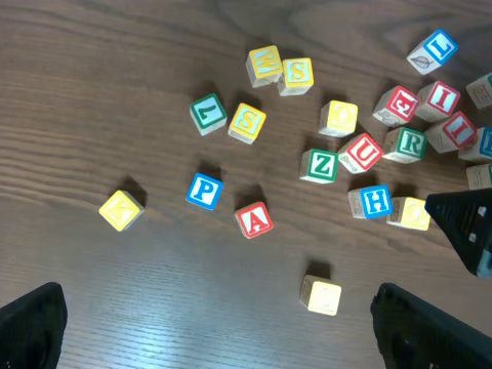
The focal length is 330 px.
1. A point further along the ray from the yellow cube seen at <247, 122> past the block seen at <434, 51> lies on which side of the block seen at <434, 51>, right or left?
right
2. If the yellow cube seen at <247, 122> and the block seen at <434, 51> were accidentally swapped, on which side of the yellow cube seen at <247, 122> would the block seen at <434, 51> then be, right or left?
left
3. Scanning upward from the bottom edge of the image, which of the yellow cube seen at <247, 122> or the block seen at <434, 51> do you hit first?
the yellow cube
